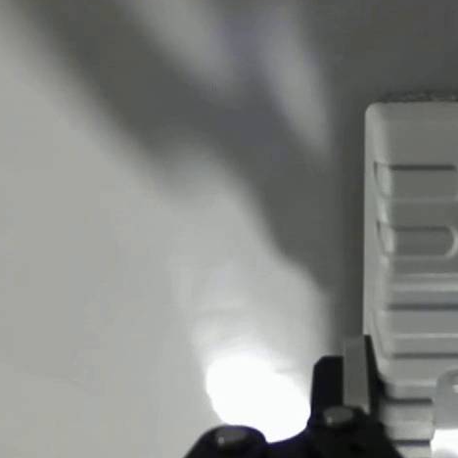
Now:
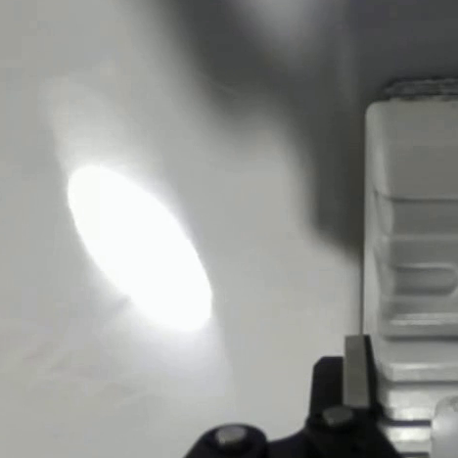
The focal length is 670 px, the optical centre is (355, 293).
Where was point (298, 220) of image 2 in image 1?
out of view
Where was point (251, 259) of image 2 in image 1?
out of view
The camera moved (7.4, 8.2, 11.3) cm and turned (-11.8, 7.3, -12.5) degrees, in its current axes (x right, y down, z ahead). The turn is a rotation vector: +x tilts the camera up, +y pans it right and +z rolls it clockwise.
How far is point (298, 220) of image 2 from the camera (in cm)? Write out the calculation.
In image 1: out of view, so can't triangulate
Estimated depth ~ 17.7 cm
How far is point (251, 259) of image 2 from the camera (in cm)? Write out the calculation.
In image 1: out of view, so can't triangulate
Estimated depth ~ 18.2 cm
